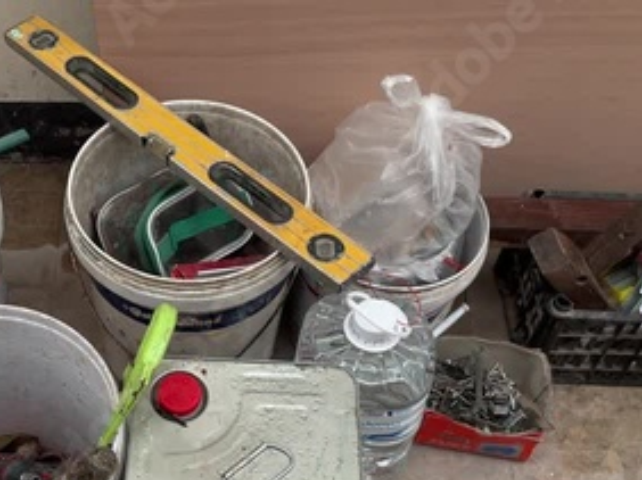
For a two-finger grasp, how wide is the clear plastic bottle at (374, 369)? Measure in cm. Around 15 cm across.
Tell me the width of the yellow spirit level at (190, 153) in the real world. Measure in cm. Close to 5 cm.
Depth to the transparent plastic bag at (404, 174), please. Measure in cm. It's about 155 cm away.
Set the gripper width for the transparent plastic bag at (404, 174): how wide is it? Measure in cm. I'd estimate 20 cm.
Depth to the yellow spirit level at (190, 153), please. Measure in cm. Roughly 149 cm.
